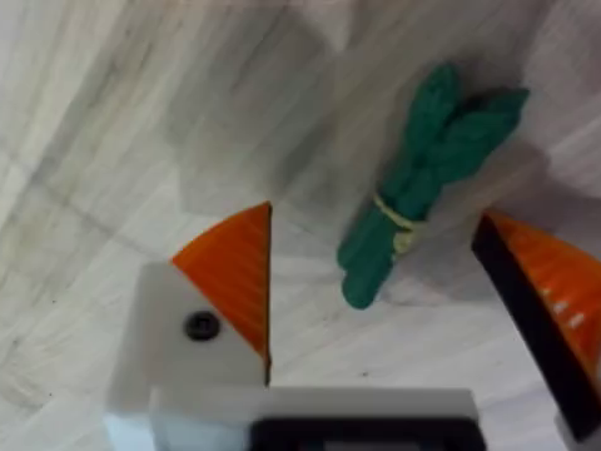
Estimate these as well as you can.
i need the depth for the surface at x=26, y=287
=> Roughly 10.0 inches
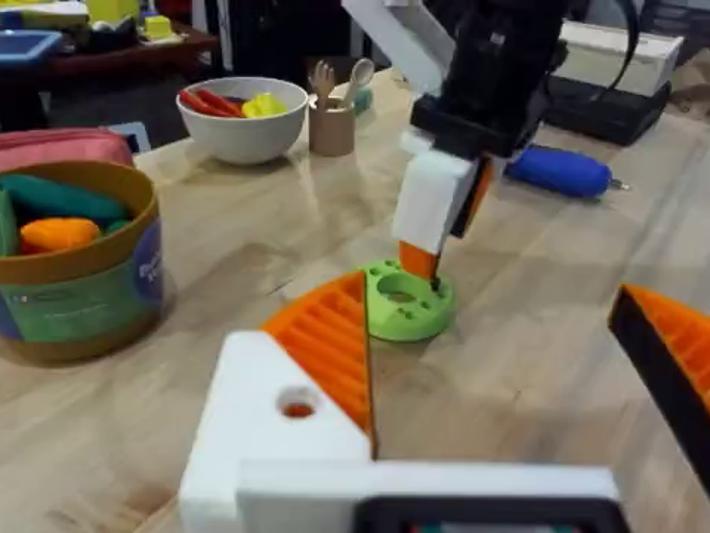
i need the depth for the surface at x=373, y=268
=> Roughly 17.9 inches
